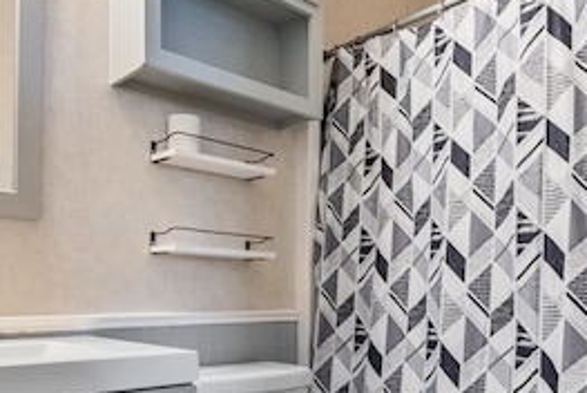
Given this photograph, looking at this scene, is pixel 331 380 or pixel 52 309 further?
pixel 331 380

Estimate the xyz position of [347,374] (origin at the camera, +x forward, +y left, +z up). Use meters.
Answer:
(1.84, -0.17, -0.56)

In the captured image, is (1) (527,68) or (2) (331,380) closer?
(1) (527,68)

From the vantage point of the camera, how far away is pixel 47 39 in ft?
5.02

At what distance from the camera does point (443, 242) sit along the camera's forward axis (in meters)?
1.66

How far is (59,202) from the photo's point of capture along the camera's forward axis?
1491 millimetres

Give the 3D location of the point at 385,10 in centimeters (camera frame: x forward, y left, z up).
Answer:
(244, -33, 67)

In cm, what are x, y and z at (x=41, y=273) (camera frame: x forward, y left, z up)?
(143, 61, -19)

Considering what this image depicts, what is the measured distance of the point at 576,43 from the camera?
151cm

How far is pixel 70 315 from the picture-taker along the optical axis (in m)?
1.45

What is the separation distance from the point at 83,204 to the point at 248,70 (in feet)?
2.29

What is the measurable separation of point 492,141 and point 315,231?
66 centimetres

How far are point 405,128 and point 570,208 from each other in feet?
1.81

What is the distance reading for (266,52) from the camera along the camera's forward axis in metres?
2.02

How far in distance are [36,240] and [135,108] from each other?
1.48ft

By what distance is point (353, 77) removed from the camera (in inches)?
79.4

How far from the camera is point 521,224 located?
152 centimetres

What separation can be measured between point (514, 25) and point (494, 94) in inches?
6.6

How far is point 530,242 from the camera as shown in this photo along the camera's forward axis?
4.91ft

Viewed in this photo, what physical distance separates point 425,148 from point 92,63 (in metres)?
0.92

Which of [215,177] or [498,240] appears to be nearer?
[498,240]
